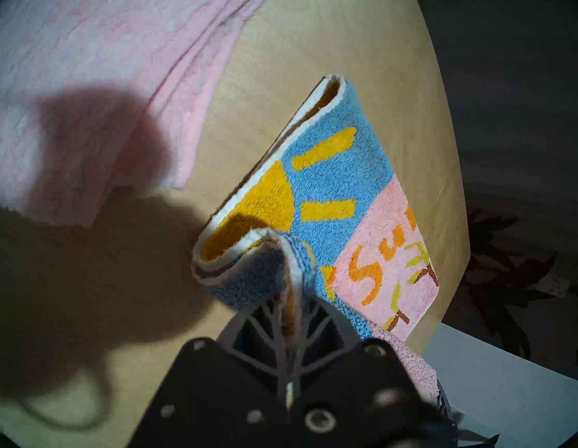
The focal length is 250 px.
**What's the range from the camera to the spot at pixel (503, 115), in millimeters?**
690 millimeters

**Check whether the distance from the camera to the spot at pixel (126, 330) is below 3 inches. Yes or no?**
No

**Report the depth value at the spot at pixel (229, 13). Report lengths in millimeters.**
113 millimeters

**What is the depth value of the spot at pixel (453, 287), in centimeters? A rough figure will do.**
53 centimeters

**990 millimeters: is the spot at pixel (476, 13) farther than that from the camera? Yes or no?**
No

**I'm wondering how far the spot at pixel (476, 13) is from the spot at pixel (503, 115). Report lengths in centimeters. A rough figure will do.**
34 centimeters

